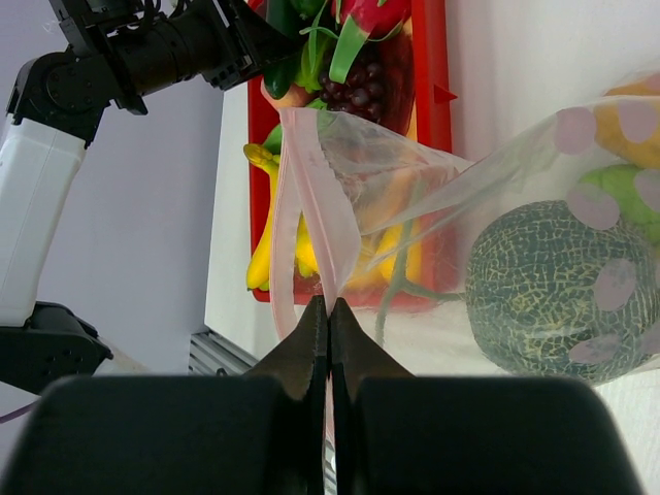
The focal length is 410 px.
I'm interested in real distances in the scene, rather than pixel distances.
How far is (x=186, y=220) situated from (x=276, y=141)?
364mm

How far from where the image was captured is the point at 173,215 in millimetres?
796

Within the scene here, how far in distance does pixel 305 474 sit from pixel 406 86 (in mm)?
446

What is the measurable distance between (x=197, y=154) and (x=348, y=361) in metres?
0.80

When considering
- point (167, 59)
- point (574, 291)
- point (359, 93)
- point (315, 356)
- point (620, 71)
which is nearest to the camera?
point (315, 356)

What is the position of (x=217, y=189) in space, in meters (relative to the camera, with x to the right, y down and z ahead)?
(-0.230, -0.124, 0.794)

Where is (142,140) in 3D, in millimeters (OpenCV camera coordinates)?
(-348, -203, 730)

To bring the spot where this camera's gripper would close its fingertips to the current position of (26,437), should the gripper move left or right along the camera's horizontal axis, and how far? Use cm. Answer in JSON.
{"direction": "left", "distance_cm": 2.3}

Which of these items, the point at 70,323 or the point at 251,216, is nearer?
the point at 70,323

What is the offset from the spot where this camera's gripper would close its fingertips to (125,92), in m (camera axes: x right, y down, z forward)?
(-0.185, -0.162, 0.208)

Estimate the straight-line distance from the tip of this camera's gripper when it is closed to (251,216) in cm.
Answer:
43.9

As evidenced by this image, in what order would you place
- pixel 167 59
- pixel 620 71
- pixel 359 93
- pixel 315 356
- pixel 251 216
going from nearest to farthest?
pixel 315 356, pixel 620 71, pixel 167 59, pixel 359 93, pixel 251 216

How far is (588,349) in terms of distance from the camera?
21.4cm

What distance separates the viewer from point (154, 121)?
0.74m

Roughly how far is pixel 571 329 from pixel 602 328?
0.02 m

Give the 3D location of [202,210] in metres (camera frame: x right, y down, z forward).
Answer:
(-0.272, -0.085, 0.836)

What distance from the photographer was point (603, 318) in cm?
21.2

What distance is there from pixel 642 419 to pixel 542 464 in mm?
384

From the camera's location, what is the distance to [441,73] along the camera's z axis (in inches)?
16.14

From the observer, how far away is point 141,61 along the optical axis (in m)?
0.36

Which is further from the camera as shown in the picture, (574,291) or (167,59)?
(167,59)

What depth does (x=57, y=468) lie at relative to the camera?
0.03 m

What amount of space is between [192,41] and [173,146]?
1.351 ft

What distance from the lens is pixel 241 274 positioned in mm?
731

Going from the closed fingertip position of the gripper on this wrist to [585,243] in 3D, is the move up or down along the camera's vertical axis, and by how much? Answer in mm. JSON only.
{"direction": "up", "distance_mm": 24}

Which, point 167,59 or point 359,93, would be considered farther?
point 359,93

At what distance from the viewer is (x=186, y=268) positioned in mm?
836
